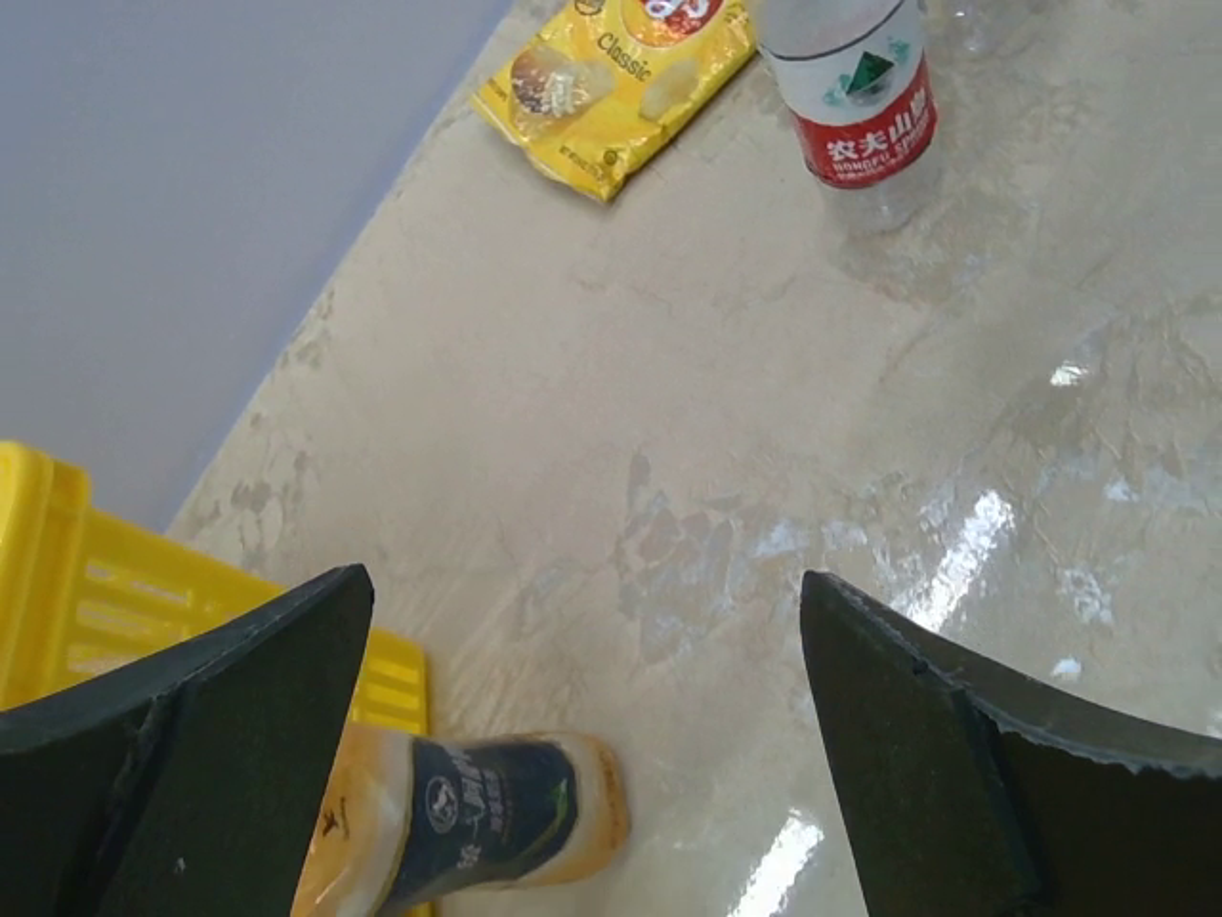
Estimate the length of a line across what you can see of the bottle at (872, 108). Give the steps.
True size ≈ 6.3 cm
Edges: (792, 120), (932, 100)
Size in pixels = sqrt((932 - 792)^2 + (120 - 100)^2) = 141 px
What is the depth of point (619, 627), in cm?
39.0
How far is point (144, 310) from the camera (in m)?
0.55
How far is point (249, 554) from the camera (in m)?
0.55
